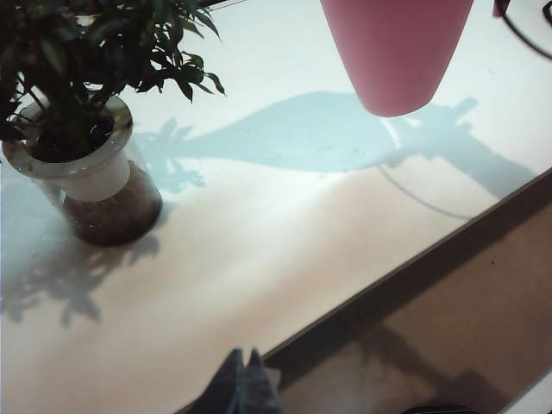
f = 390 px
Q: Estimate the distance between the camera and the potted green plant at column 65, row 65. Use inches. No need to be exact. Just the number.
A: 11
